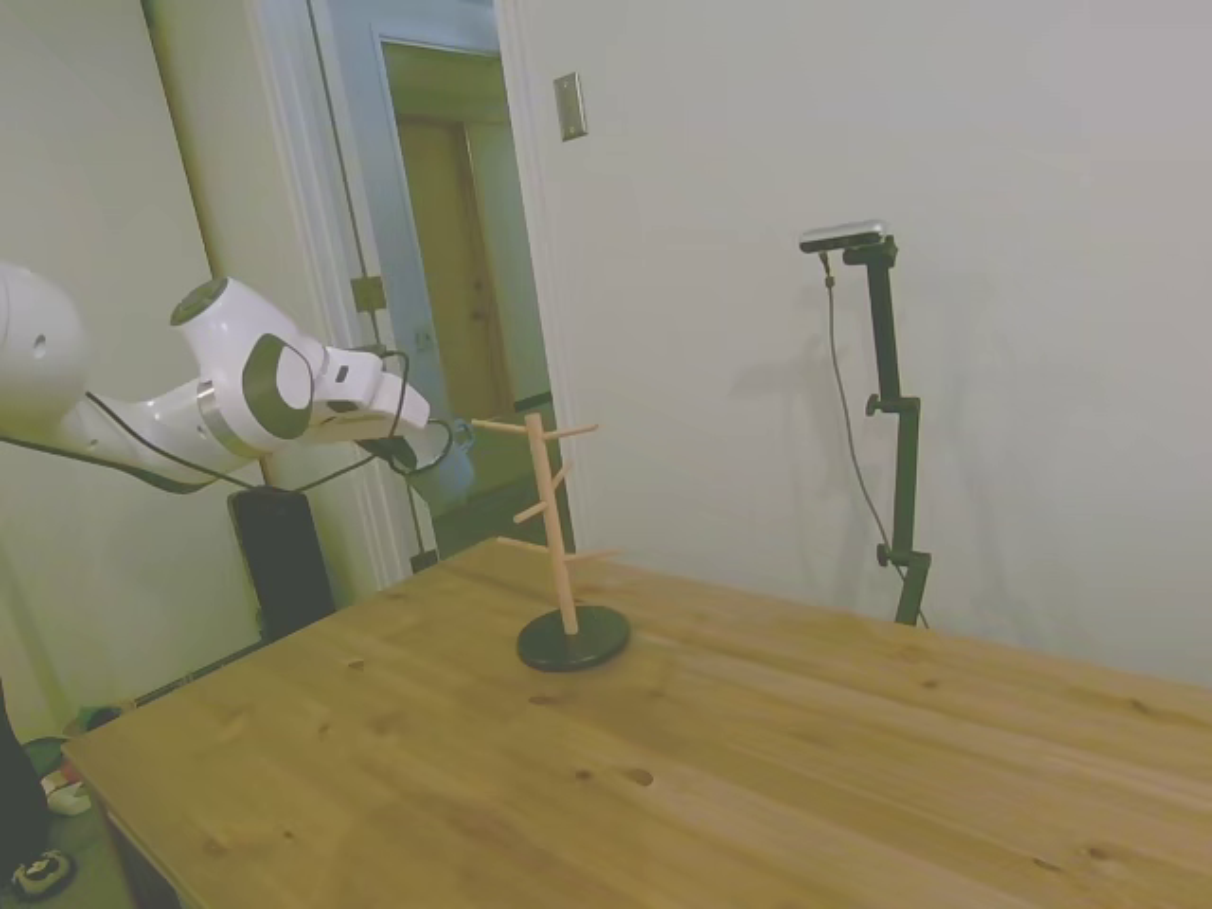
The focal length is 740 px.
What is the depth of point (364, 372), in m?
0.807
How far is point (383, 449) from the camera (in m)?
0.938
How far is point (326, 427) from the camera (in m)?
0.888
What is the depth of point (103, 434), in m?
0.642
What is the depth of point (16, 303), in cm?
47.0
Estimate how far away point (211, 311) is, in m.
0.695
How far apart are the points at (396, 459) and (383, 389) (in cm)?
15.9
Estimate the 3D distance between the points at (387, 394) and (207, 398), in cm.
18.7
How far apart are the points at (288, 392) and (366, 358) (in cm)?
12.5
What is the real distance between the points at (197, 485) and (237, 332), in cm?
16.1
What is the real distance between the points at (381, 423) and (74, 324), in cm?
36.9
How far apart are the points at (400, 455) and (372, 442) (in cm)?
4.1
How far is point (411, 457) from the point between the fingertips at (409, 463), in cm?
1.6
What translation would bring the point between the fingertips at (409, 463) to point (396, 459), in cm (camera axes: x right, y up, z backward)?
-0.9, 0.5, 3.0
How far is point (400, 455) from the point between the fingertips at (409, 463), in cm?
4.1
